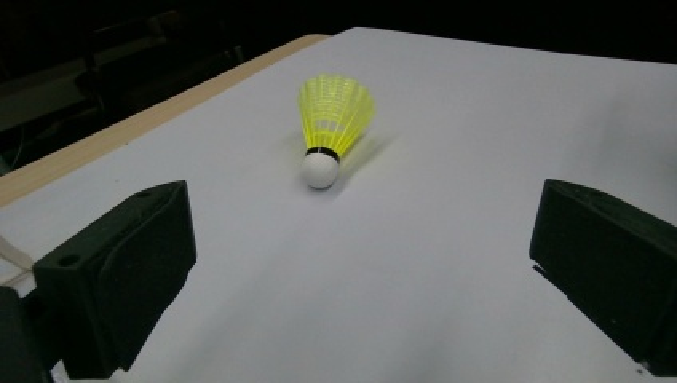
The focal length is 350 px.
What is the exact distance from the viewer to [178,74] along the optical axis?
1.051m

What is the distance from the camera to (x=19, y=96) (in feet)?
4.054

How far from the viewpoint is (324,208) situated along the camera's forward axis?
9.53 inches

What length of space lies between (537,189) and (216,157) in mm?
253

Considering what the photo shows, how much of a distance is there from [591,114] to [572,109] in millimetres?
16

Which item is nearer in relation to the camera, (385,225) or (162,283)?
(162,283)

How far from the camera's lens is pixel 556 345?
6.35 inches

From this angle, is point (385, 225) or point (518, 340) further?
point (385, 225)

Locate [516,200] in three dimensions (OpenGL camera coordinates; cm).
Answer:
(12.1, -0.6, -23.5)

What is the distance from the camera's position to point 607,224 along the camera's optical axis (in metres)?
0.063

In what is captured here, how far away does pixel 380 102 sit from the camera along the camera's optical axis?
13.94 inches

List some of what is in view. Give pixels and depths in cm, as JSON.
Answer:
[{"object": "shuttlecock", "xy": [332, 126], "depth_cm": 25.7}]

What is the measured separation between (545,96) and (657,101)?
0.094 m

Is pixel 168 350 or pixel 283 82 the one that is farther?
pixel 283 82

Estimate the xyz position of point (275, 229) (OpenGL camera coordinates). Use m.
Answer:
(-0.042, -0.025, -0.230)

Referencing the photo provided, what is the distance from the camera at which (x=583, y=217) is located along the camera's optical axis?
6.7 cm

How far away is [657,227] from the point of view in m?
0.062

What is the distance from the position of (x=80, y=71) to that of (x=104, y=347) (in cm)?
166.3
